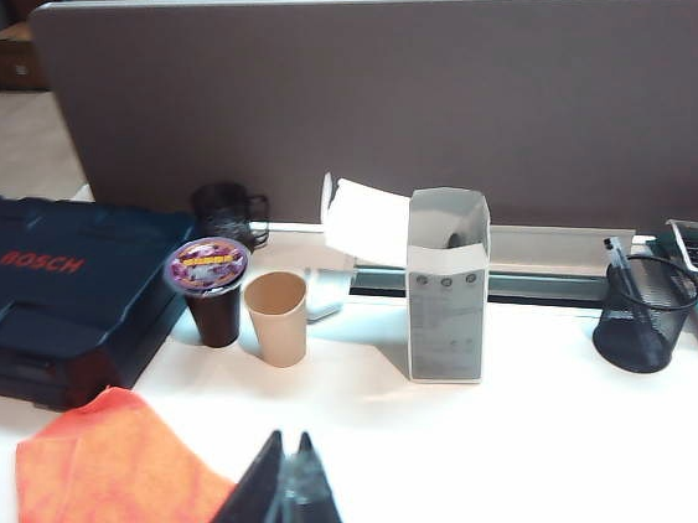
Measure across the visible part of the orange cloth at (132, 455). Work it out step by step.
Real size ≈ 19.0 cm
Edge pixels: (15, 455), (197, 455)
Size in the image = 197 − 15 = 182 px
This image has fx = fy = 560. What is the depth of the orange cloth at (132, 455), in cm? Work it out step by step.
Distance from the camera = focal length × real size ÷ size in the image = 560 × 19.0 ÷ 182 = 58.5 cm
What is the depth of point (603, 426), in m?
0.570
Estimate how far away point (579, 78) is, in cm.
67.0
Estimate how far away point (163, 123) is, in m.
0.794
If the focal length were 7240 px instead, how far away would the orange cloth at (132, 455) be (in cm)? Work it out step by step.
Distance from the camera = focal length × real size ÷ size in the image = 7240 × 19.0 ÷ 182 = 755.8 cm
